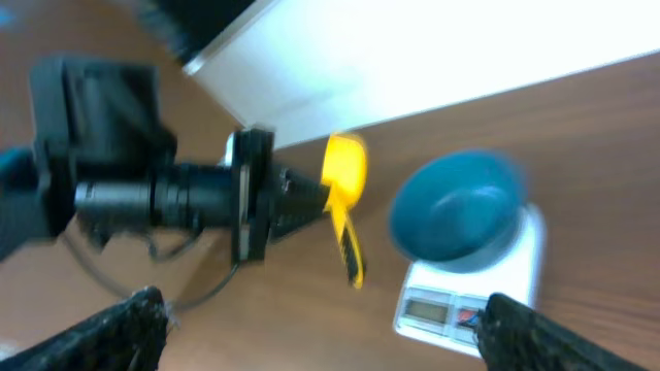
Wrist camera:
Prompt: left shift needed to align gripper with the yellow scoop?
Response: No

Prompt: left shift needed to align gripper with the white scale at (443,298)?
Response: No

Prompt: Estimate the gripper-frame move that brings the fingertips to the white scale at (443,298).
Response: 146 mm to the right, then 236 mm down, then 255 mm forward

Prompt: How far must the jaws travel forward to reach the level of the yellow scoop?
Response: 169 mm

